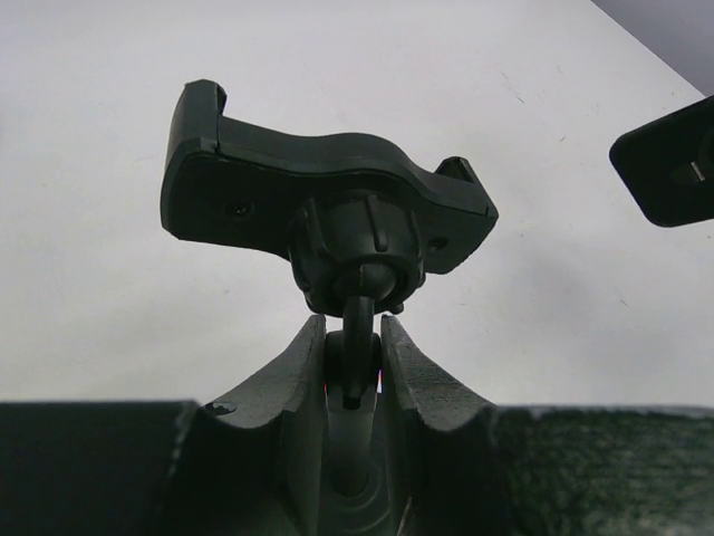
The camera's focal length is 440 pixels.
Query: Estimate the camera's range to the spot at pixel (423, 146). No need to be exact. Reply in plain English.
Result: The estimated depth of the spot at pixel (423, 146) from the camera is 17 inches.
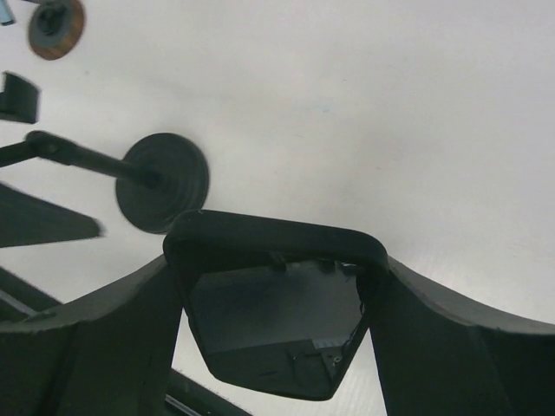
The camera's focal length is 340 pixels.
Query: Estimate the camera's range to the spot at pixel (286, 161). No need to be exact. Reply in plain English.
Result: The estimated depth of the spot at pixel (286, 161) from the camera is 13 inches.
